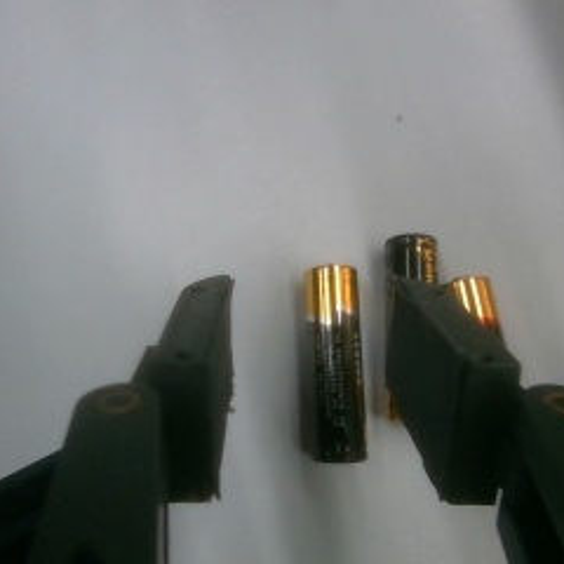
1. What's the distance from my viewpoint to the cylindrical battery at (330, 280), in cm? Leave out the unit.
13.3
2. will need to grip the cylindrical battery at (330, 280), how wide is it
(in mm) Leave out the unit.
12
